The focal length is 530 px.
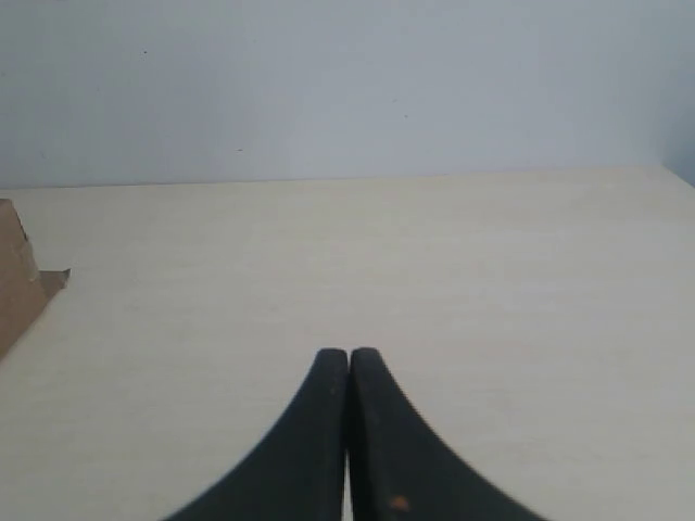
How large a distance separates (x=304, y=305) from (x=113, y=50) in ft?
1.210

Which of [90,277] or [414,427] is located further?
[90,277]

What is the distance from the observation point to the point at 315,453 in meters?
0.076

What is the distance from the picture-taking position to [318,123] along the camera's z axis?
0.642 m

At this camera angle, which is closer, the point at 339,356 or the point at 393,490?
the point at 393,490

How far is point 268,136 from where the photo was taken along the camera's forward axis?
64.9 centimetres

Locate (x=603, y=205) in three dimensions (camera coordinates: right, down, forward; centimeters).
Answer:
(28.6, -3.8, 60.1)

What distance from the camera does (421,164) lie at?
0.676m

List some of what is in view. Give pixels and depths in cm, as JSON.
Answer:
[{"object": "box", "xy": [16, 287], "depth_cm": 42.1}]

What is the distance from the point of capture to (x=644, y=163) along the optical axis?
2.245 feet

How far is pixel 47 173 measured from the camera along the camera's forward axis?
671 millimetres

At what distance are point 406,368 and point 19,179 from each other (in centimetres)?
56.1

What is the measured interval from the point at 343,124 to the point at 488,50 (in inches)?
7.16

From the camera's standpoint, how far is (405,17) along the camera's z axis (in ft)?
1.901

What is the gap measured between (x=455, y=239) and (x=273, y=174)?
25.7 centimetres

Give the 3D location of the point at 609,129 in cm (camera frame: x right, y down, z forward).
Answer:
(32.1, -13.4, 65.8)

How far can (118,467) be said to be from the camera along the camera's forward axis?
325mm
